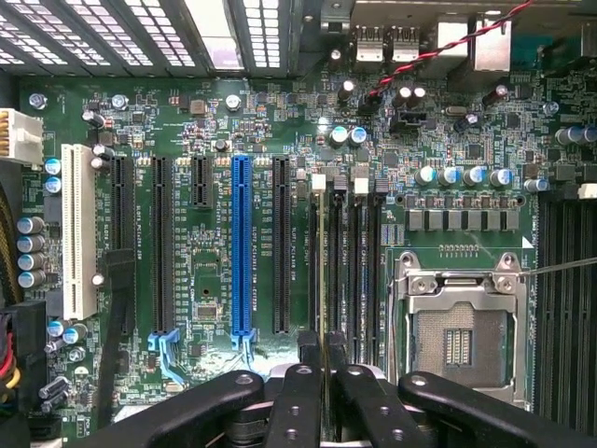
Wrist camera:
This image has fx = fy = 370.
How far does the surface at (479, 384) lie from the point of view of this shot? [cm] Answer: ~19.8 centimetres
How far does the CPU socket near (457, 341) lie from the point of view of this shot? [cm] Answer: ~19.9 centimetres
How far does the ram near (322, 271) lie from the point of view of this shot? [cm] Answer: ~18.4 centimetres
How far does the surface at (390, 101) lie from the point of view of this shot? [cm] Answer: ~19.5 centimetres
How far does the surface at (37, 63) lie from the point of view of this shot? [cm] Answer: ~17.6 centimetres
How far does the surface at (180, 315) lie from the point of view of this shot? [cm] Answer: ~19.6 centimetres
